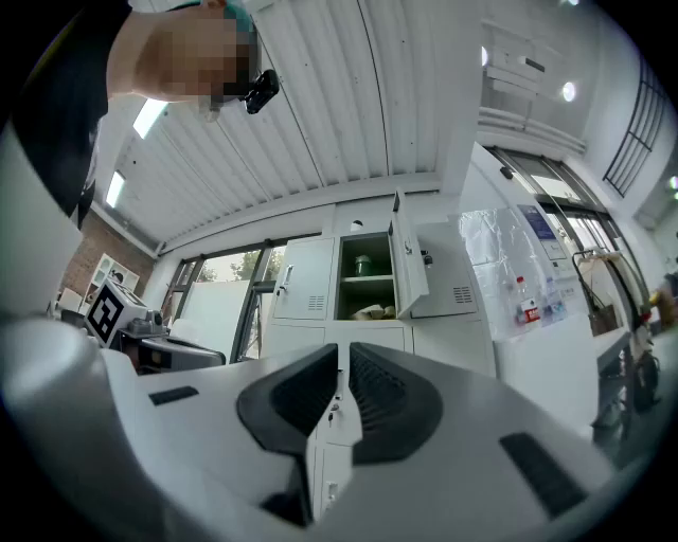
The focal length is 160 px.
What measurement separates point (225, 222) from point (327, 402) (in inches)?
108.82

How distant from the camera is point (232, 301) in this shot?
187.2 centimetres

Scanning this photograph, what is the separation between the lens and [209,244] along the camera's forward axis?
91.34 inches

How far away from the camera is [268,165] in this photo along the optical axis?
148.0 cm

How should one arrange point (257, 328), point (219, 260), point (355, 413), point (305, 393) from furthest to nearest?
point (219, 260), point (257, 328), point (355, 413), point (305, 393)

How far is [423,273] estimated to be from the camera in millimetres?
367

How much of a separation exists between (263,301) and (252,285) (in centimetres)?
23.2

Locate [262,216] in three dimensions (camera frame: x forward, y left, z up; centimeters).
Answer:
(190.4, 104.7, 67.3)

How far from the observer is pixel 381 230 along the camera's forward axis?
2.534 feet

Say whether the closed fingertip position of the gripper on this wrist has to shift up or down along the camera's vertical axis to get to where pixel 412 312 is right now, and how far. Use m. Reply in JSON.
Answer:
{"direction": "down", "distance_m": 0.108}

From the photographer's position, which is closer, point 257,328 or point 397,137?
point 397,137

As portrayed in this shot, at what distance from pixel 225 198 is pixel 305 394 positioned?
2.59 metres

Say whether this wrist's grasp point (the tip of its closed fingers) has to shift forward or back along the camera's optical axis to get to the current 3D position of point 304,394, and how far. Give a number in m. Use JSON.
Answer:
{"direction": "back", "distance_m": 0.037}

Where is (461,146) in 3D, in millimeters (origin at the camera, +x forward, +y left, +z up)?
(924, -954, 980)

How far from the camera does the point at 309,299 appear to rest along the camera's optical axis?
2.235 ft

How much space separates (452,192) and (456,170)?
23.8 cm

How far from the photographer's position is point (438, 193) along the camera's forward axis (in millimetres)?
1435

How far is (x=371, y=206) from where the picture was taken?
157.3cm

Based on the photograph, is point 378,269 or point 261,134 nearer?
point 378,269

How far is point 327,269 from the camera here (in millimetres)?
735

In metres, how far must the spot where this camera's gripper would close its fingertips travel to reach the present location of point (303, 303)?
0.60

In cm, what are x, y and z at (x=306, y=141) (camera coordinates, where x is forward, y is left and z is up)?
(126.4, 34.0, 120.1)

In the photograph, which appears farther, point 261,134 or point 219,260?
point 219,260

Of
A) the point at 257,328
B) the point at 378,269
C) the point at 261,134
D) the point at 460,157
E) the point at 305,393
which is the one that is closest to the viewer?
the point at 305,393

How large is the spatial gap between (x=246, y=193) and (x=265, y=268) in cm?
102.0

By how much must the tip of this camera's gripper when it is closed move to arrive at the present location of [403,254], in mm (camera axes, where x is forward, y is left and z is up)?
(420, -213, 99)

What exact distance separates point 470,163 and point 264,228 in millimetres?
2896
